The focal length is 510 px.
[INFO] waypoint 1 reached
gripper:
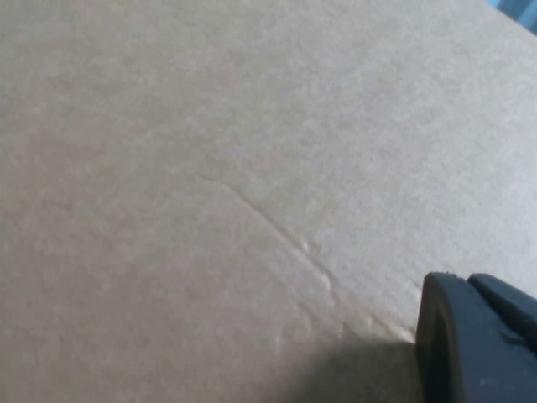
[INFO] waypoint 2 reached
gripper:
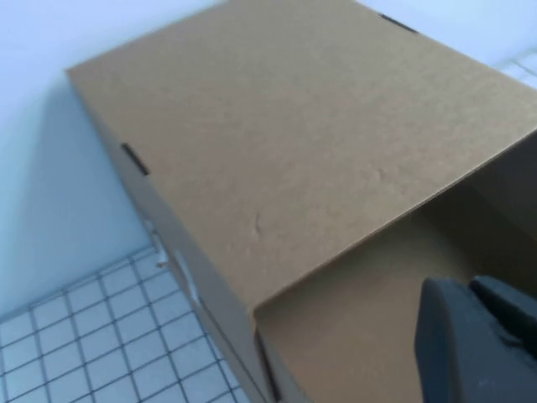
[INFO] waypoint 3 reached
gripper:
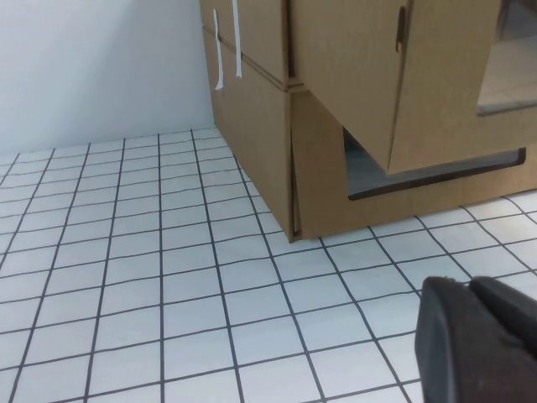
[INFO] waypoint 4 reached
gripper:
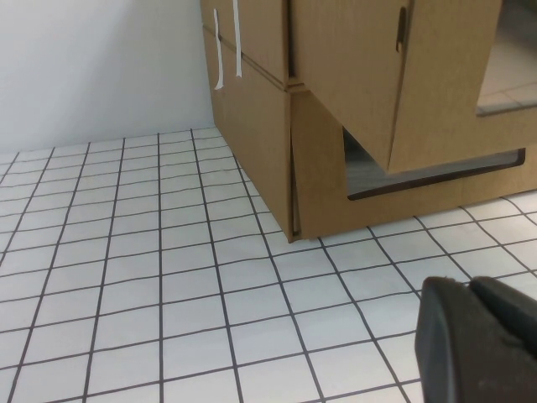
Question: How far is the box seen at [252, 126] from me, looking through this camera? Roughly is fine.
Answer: 51 cm, roughly.

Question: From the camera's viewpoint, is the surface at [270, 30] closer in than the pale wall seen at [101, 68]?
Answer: Yes

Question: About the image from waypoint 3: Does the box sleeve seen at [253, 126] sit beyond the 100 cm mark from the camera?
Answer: No

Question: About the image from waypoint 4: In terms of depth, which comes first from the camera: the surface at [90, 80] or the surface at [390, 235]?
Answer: It looks like the surface at [390, 235] is nearer.

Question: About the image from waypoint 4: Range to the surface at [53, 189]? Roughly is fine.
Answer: It's roughly 58 cm from the lens.

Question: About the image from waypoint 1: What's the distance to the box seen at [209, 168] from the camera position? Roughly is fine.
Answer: About 14 cm.

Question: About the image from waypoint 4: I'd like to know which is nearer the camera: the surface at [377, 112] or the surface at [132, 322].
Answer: It looks like the surface at [377, 112] is nearer.

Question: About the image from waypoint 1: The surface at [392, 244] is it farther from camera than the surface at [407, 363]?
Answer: Yes

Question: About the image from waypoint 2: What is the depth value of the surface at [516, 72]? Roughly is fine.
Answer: Estimated at 80 cm.

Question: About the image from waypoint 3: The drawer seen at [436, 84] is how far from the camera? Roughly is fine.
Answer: Maybe 25 cm.

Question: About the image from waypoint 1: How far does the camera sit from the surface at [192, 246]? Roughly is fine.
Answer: The surface at [192, 246] sits about 12 cm away.

